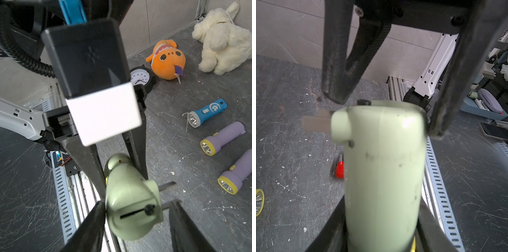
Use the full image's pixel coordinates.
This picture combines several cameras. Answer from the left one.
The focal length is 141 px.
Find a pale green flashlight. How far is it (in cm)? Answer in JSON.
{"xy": [132, 196], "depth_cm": 9.6}
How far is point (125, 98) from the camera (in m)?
0.067
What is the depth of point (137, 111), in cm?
7.1
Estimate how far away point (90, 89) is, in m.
0.062
